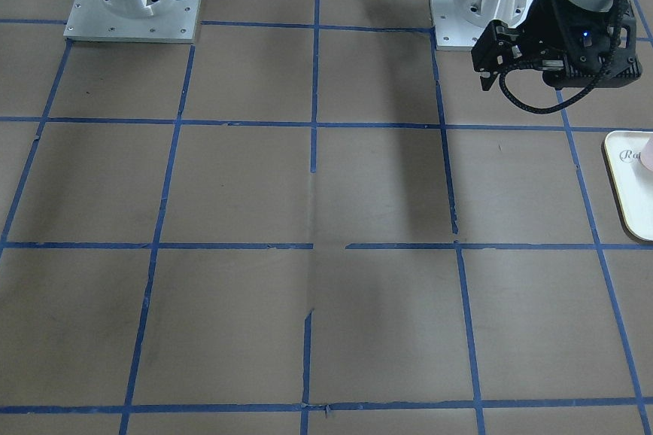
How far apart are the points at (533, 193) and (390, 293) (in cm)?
31.5
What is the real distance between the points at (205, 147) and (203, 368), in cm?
37.6
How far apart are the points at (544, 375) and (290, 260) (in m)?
0.420
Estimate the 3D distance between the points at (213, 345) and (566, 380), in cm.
52.0
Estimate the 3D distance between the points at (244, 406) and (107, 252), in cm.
32.5
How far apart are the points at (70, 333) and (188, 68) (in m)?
0.516
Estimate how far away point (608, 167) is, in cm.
94.8
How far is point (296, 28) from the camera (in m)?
1.087
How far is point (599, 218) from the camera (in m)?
0.901
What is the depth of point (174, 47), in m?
1.044
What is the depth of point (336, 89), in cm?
101.3
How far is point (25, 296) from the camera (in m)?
0.795
